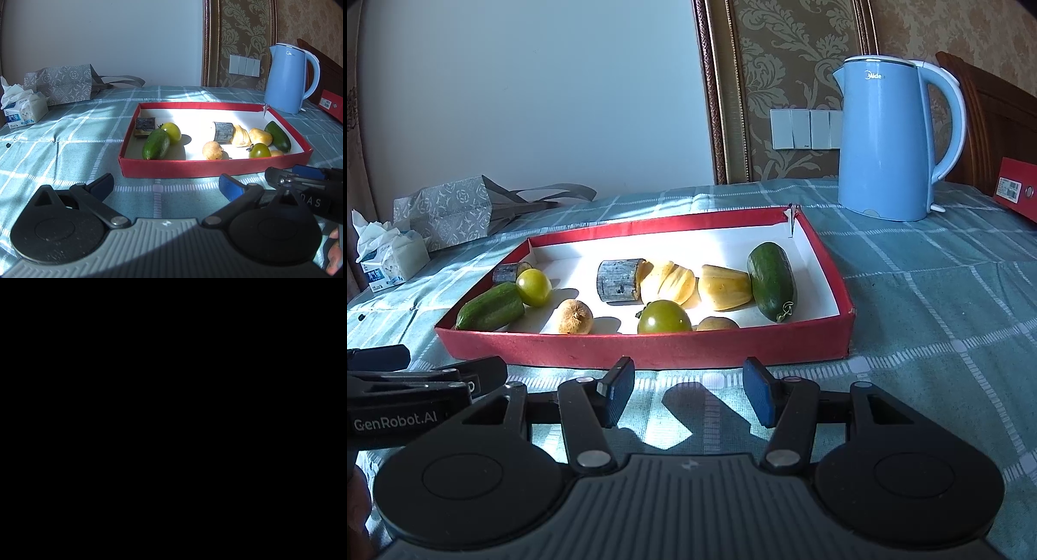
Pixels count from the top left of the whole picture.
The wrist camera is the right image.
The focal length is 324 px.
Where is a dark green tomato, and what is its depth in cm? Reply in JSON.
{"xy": [664, 317], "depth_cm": 19.0}
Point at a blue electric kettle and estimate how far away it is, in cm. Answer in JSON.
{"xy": [886, 142], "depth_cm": 33.9}
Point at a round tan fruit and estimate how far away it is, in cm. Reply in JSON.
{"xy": [574, 317], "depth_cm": 21.4}
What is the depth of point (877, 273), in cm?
25.9
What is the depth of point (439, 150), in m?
0.691
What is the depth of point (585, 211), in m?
0.553
